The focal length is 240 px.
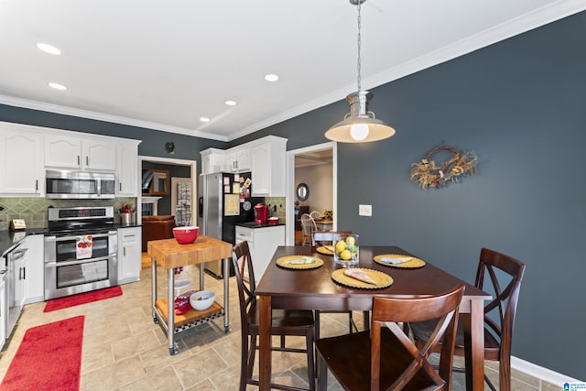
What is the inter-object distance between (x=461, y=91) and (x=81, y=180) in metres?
4.94

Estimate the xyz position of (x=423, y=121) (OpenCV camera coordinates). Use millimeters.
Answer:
(1313, -746, 2439)

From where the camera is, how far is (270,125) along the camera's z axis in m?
4.34

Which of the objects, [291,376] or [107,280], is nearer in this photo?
[291,376]

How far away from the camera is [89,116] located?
3.90 meters

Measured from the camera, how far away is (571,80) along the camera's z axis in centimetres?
173

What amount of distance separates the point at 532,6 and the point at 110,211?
5455mm

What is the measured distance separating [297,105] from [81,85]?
275 centimetres

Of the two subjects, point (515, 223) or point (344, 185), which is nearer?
point (515, 223)

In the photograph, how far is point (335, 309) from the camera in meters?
1.24

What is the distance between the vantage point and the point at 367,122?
1.57 m

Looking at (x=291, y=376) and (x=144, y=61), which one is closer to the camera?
(x=291, y=376)

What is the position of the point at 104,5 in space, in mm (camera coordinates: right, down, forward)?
(-1359, -1369, 1751)

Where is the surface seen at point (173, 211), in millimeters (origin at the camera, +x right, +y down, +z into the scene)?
(-4017, 554, 8148)

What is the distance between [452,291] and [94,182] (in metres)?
4.60

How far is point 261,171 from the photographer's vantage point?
13.1 feet

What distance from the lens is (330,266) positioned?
168 cm

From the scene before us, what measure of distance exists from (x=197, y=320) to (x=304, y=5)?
2.84 m

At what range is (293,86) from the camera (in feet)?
10.0

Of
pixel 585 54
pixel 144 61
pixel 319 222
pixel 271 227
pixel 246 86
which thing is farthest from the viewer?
pixel 319 222

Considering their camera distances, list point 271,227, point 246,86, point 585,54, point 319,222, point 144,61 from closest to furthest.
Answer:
point 585,54, point 144,61, point 246,86, point 271,227, point 319,222

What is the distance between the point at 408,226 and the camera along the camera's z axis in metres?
2.56

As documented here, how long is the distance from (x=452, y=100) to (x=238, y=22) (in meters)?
2.01
